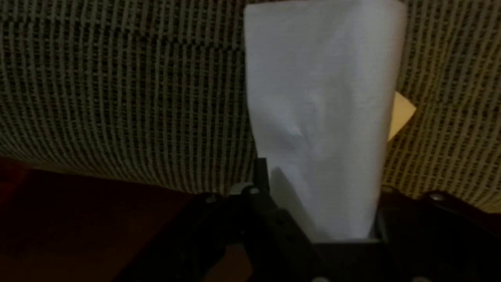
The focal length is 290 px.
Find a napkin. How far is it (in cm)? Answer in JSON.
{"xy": [325, 85], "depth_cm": 13.4}
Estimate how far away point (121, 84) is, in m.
0.159
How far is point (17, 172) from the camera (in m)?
0.334
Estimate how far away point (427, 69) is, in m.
0.164
